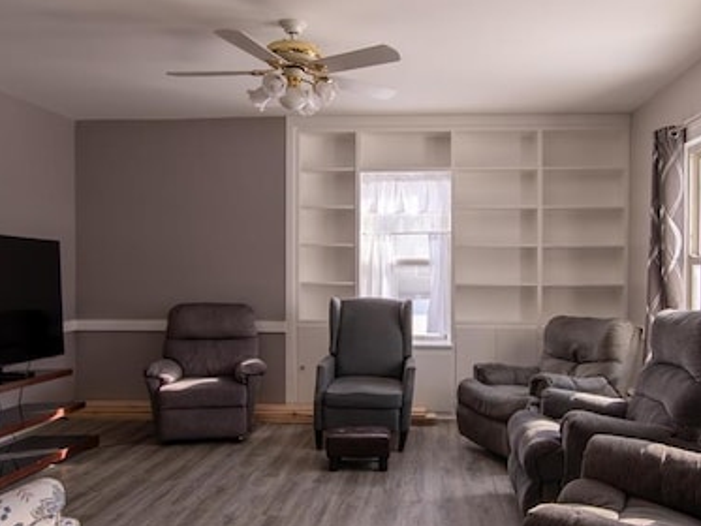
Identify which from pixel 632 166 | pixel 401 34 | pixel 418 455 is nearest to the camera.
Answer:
pixel 401 34

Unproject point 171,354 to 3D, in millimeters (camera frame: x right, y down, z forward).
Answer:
(-1444, 749, 5545)

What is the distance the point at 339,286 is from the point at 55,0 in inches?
129

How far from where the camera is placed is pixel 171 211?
6.11 metres

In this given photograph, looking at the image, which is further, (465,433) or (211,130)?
(211,130)

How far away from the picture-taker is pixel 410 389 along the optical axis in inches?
191

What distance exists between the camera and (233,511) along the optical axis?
3.58 meters

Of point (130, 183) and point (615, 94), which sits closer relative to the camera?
point (615, 94)

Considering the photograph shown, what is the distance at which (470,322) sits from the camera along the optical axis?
5804mm

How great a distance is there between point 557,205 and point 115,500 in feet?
13.4

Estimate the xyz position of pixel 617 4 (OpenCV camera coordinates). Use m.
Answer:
(1.34, -1.29, 3.40)

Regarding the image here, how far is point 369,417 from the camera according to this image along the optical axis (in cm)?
467

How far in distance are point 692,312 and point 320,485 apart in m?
2.31

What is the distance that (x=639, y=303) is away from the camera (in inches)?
211

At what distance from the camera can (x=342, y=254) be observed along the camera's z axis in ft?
20.2

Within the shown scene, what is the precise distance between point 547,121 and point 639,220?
1144mm

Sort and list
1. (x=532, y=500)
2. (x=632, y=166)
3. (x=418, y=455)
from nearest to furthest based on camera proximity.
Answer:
1. (x=532, y=500)
2. (x=418, y=455)
3. (x=632, y=166)

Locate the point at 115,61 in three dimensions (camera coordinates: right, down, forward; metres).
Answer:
(-1.48, -1.27, 4.45)

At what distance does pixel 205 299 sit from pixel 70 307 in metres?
1.21

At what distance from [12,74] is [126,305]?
214 cm

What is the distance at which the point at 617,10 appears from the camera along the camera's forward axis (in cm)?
347

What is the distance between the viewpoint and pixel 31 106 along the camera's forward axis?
5.62 meters
